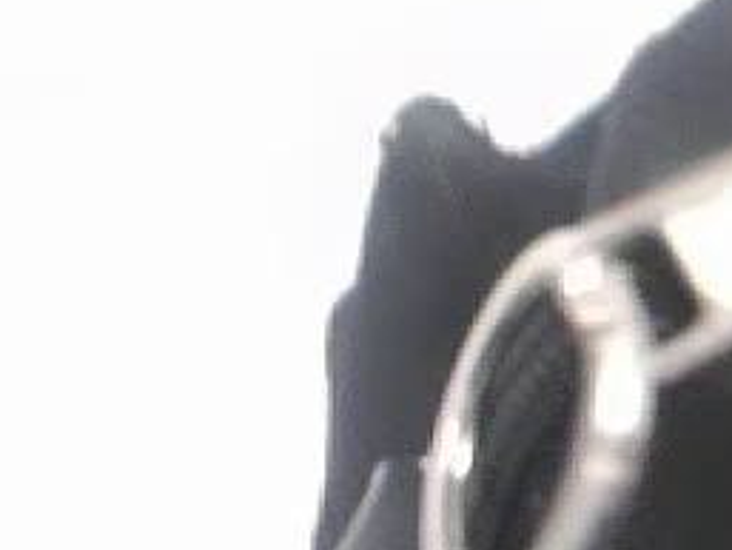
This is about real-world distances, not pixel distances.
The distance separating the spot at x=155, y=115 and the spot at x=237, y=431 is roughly 14 cm.
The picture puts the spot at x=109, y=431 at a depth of 37 cm.
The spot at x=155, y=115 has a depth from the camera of 46 cm.
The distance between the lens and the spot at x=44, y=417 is 38 cm.
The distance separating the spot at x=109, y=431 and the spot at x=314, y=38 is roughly 18 cm.
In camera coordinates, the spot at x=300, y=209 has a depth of 42 cm.
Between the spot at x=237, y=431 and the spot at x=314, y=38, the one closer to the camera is the spot at x=237, y=431.
